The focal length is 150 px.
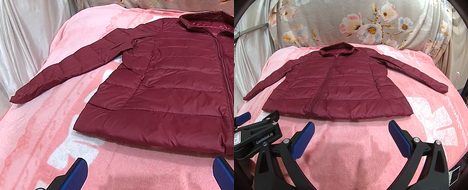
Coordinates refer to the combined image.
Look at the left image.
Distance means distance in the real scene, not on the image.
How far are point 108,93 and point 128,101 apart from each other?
4.9 centimetres

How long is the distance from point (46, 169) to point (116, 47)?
369 mm

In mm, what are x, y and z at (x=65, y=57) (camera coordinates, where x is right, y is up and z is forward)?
(-192, 137, 537)

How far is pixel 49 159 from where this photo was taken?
250mm

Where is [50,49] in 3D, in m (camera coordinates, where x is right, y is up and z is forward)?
(-0.297, 0.203, 0.622)

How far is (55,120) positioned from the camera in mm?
320

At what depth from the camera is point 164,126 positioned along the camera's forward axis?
199 mm

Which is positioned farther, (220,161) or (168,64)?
(168,64)

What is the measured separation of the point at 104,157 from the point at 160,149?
87 millimetres

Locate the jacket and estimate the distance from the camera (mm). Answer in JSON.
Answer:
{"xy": [212, 95], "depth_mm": 221}

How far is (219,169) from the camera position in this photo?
8.1 cm

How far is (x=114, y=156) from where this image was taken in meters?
0.221

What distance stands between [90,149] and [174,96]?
165 millimetres

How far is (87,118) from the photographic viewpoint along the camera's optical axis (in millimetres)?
272

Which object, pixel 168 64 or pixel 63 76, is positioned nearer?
pixel 168 64

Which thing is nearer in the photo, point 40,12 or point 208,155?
point 208,155

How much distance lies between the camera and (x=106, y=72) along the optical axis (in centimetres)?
39.7

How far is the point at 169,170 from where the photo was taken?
18.1cm
